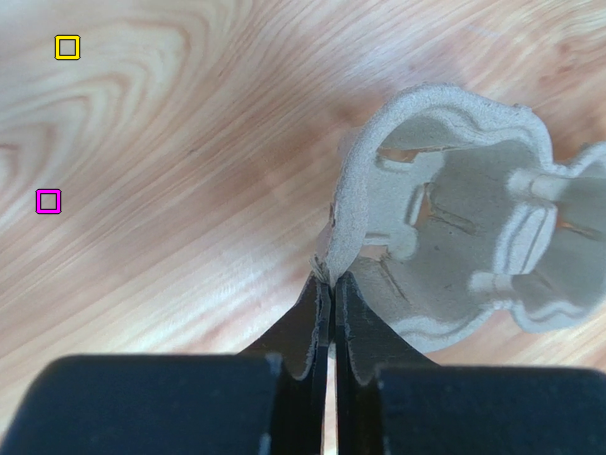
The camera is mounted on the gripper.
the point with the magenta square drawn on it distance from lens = 189mm.
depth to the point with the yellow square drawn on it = 170mm.
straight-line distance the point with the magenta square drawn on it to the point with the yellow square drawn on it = 65mm.
